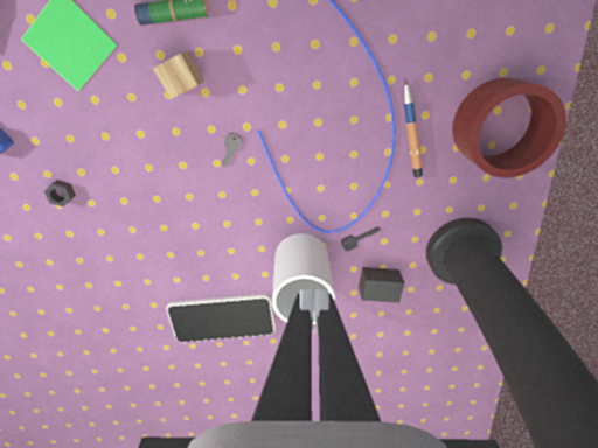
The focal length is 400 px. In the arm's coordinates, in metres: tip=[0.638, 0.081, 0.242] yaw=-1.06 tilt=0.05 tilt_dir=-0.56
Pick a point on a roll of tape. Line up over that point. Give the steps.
Roll of tape: pixel (529, 144)
Spot straight below the gripper: (300, 132)
Gap right in the picture ≈ 0.247 m
Gap up in the picture ≈ -0.016 m
Picture right, in the arm's axes = (cos(yaw), sin(yaw)) = (cos(-1.06), sin(-1.06)) = (0.489, -0.872)
Picture up, in the arm's axes = (-sin(yaw), cos(yaw)) = (0.872, 0.489)
Move = gap right * picture right + gap up * picture up = 0.247 * (0.489, -0.872) + (-0.016) * (0.872, 0.489) = (0.107, -0.223) m
New position = tip + move = (0.638, 0.081) + (0.107, -0.223) = (0.745, -0.142) m
Distance to move = sqrt(0.107^2 + (-0.223)^2) = 0.247 m
Lined up before moving (within 0.02 m)? 0.247 >= 0.02, so no
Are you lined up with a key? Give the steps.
Key: pixel (231, 147)
Spot straight below the gripper: (300, 132)
Gap right in the picture ≈ -0.076 m
Gap up in the picture ≈ -0.013 m
Picture right, in the arm's axes = (cos(yaw), sin(yaw)) = (cos(-1.06), sin(-1.06)) = (0.489, -0.872)
Picture up, in the arm's axes = (-sin(yaw), cos(yaw)) = (0.872, 0.489)
Move = gap right * picture right + gap up * picture up = -0.076 * (0.489, -0.872) + (-0.013) * (0.872, 0.489) = (-0.048, 0.060) m
New position = tip + move = (0.638, 0.081) + (-0.048, 0.060) = (0.590, 0.141) m
Distance to move = sqrt((-0.048)^2 + 0.060^2) = 0.077 m
Lined up (within 0.02 m)? 0.077 >= 0.02, so no
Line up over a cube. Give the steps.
Cube: pixel (179, 74)
Spot straight below the gripper: (300, 132)
Gap right in the picture ≈ -0.114 m
Gap up in the picture ≈ 0.067 m
Picture right, in the arm's axes = (cos(yaw), sin(yaw)) = (cos(-1.06), sin(-1.06)) = (0.489, -0.872)
Picture up, in the arm's axes = (-sin(yaw), cos(yaw)) = (0.872, 0.489)
Move = gap right * picture right + gap up * picture up = -0.114 * (0.489, -0.872) + 0.067 * (0.872, 0.489) = (0.003, 0.132) m
New position = tip + move = (0.638, 0.081) + (0.003, 0.132) = (0.641, 0.213) m
Distance to move = sqrt(0.003^2 + 0.132^2) = 0.132 m
Lined up before moving (within 0.02 m)? 0.132 >= 0.02, so no
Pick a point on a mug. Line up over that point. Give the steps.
Mug: pixel (299, 264)
Spot straight below the gripper: (300, 132)
Gap right in the picture ≈ -0.006 m
Gap up in the picture ≈ -0.127 m
Picture right, in the arm's axes = (cos(yaw), sin(yaw)) = (cos(-1.06), sin(-1.06)) = (0.489, -0.872)
Picture up, in the arm's axes = (-sin(yaw), cos(yaw)) = (0.872, 0.489)
Move = gap right * picture right + gap up * picture up = -0.006 * (0.489, -0.872) + (-0.127) * (0.872, 0.489) = (-0.114, -0.057) m
New position = tip + move = (0.638, 0.081) + (-0.114, -0.057) = (0.524, 0.024) m
Distance to move = sqrt((-0.114)^2 + (-0.057)^2) = 0.127 m
Lined up before moving (within 0.02 m)? 0.127 >= 0.02, so no
